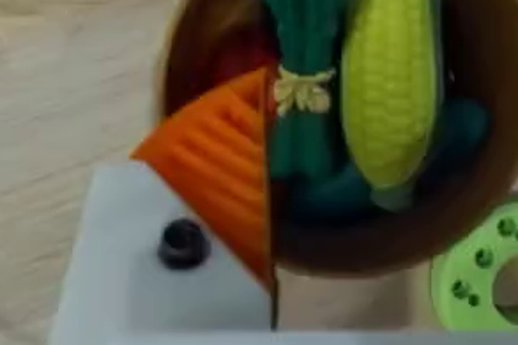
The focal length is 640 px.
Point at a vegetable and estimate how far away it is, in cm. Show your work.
Location: (388, 62)
Endpoints: (340, 76), (439, 76)
Apparent size = 439 - 340 = 99 px
Physical size ≈ 3.7 cm
Depth = focal length · physical size / apparent size = 640 · 3.7 / 99 = 23.9 cm
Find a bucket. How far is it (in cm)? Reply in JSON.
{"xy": [502, 18], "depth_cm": 26.5}
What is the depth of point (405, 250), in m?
0.259
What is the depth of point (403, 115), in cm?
24.0
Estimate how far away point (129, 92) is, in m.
0.325
